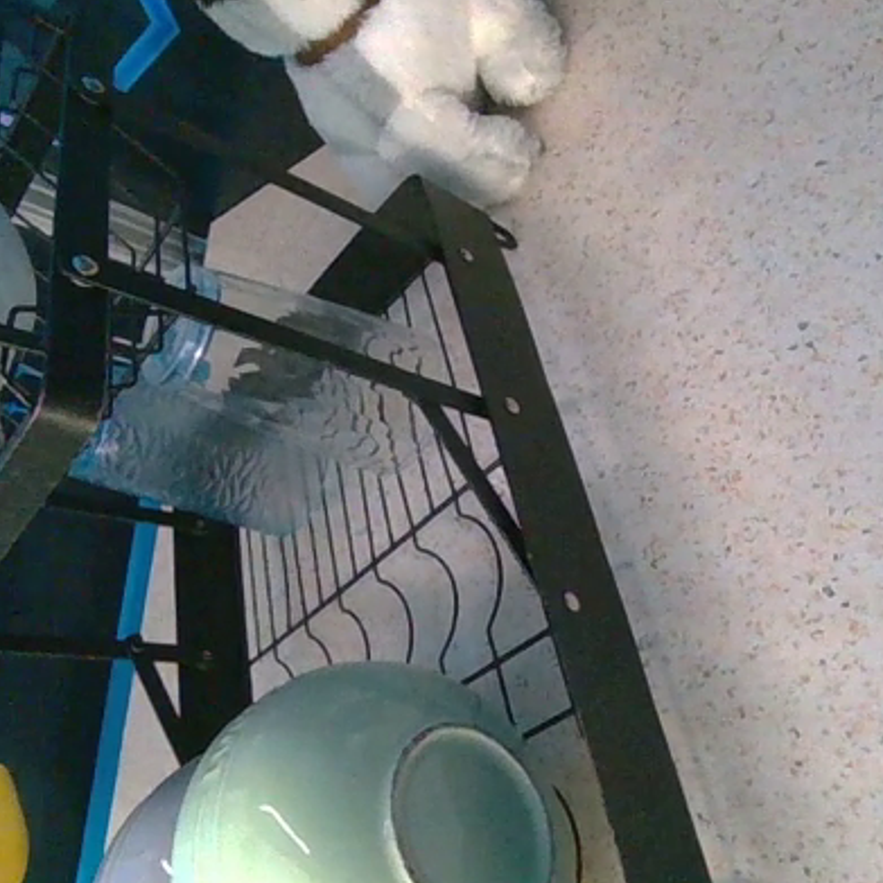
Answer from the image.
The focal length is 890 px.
If we want the gripper farther from the grey-and-white dog figurine, do we nudge it right or left?
1: right
2: left
Answer: 1
Would the fingers be to the left of the green bowl seen at (376, 843) in this picture?
1: Yes
2: No
Answer: 2
What depth direction, closer to the camera or farther from it, takes the green bowl seen at (376, 843) to the grey-and-white dog figurine?
1: farther
2: closer
Answer: 1
As seen in this image, should the gripper go down or up to get clear of the green bowl seen at (376, 843)?
1: up
2: down
Answer: 1
Which direction in the image, down or up, should the green bowl seen at (376, 843) be moved toward the grey-and-white dog figurine?
1: up
2: down
Answer: 1
